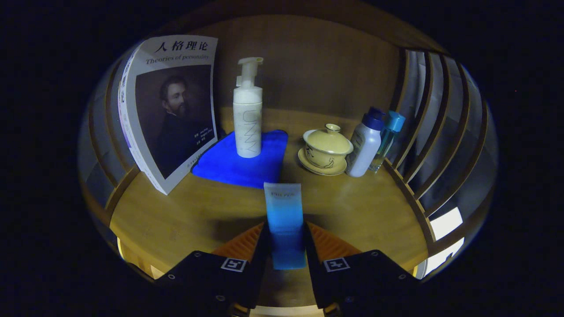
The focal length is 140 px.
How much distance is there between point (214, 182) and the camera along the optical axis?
0.639 ft

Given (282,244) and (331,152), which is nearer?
(282,244)

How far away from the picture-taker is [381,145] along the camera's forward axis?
0.23 m

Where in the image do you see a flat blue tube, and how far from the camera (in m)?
(284, 211), 0.133 m

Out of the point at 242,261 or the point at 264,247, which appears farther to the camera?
the point at 264,247

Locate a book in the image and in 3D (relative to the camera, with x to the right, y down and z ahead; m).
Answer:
(172,110), at (-0.148, -0.081, 0.130)

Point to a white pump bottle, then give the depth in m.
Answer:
(247, 119), 0.185 m

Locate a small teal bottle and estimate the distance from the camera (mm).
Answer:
(387, 136), 213 mm

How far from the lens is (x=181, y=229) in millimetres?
122

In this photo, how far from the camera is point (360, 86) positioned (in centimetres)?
23.1

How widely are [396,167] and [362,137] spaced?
0.463 ft

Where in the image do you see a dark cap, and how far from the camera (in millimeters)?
[372,121], 173 millimeters

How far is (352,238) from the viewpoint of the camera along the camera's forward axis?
141mm

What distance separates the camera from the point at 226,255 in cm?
7.4

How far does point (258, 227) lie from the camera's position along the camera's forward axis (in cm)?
12.4

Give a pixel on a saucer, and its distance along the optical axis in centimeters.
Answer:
(323,171), 22.2 centimeters

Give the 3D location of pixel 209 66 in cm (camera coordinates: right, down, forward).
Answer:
(-12.3, -18.2, 15.5)

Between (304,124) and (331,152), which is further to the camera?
(304,124)

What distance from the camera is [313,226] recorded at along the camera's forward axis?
124 mm

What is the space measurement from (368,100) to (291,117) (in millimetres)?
181

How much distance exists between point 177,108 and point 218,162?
0.11 metres

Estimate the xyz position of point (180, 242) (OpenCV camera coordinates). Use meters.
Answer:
(-0.121, 0.104, 0.107)

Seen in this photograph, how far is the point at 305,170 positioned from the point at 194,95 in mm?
229
